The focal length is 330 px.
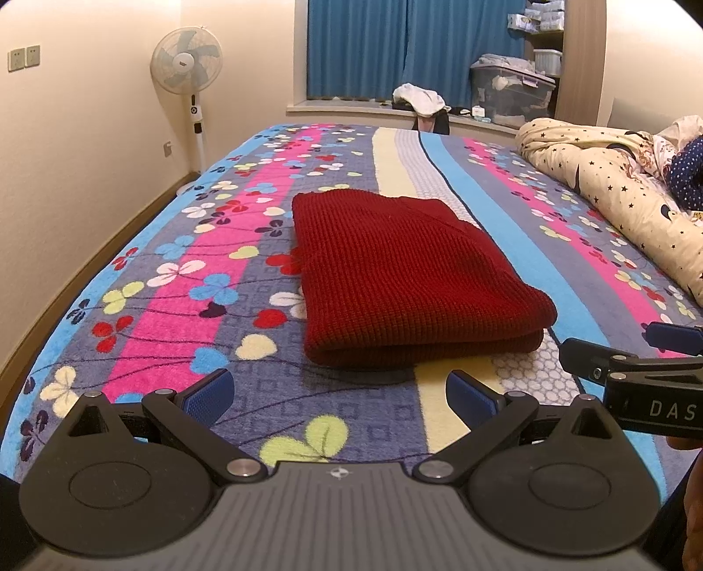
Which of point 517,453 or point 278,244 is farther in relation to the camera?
point 278,244

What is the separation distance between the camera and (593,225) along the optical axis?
2.346 ft

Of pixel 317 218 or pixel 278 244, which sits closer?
pixel 317 218

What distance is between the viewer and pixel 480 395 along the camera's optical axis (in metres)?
0.10

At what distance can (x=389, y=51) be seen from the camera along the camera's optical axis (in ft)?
6.64

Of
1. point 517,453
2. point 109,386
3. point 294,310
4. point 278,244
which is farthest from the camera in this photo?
point 278,244

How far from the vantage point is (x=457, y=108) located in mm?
2002

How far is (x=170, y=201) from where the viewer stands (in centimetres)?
183.6

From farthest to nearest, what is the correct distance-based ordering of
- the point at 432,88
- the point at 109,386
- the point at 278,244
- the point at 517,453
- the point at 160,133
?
1. the point at 432,88
2. the point at 160,133
3. the point at 278,244
4. the point at 109,386
5. the point at 517,453

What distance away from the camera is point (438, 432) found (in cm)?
24.7

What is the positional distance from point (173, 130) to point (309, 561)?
7.489 ft

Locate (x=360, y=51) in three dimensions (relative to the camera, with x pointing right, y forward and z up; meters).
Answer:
(0.143, 2.041, 1.898)

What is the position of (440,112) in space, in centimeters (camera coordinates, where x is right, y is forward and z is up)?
(62.8, 179.4, 115.9)

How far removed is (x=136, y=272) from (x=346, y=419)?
0.37 m

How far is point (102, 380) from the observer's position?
0.26 meters

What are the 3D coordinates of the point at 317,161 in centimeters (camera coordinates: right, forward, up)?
(-7.1, 88.9, 38.2)

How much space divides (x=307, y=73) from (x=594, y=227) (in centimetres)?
237.5

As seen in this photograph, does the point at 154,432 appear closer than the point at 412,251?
Yes

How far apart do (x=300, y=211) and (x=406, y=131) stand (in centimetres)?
124.2

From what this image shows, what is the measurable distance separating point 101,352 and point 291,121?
1.99 metres

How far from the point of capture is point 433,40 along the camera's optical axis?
1.92 m

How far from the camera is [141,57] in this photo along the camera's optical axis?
3.883 ft

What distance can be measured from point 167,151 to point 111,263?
1687 millimetres
